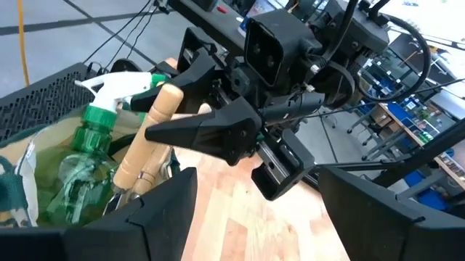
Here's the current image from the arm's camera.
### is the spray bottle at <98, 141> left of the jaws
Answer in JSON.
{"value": true}

